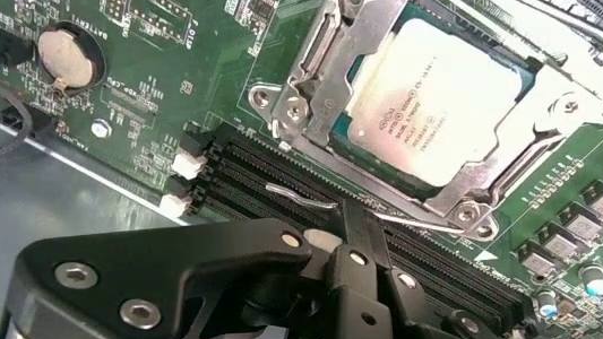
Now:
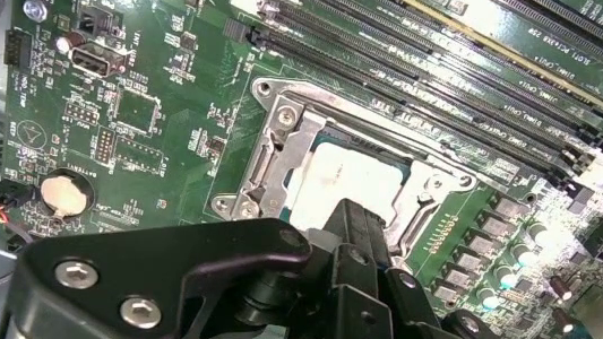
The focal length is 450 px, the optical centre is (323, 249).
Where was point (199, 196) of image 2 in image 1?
[234, 82]
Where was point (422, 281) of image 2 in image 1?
[507, 243]
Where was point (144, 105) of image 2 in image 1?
out of view
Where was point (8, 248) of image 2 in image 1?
[2, 118]
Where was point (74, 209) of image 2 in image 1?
[78, 79]
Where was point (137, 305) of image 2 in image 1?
on the gripper
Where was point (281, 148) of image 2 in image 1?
[350, 22]
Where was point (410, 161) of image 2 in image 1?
[537, 66]
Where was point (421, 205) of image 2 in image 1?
[537, 136]
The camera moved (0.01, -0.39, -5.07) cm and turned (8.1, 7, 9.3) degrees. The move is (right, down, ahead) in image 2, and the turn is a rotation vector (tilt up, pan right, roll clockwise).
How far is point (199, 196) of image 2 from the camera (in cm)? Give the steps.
Match in image 1: (234, 82)
Lens distortion: small
Without the rotation = (234, 82) rotated by (-8.1, -7, -9.3) degrees = (159, 167)
Shift in x = 159 - 199 = -40 px
Pixels from centre = 159 - 323 = -164 px
Depth = (focal length * move right - pixels from centre * move ahead) / shift = (450 * 0.01 - (-164) * (-5.07)) / (-40) = (4.5 - 831.48) / (-40) = -826.98 / (-40) = 20.7 cm
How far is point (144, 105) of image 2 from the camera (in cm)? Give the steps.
Match in image 1: out of view, so can't triangulate
Estimated depth ≈ 18.4 cm
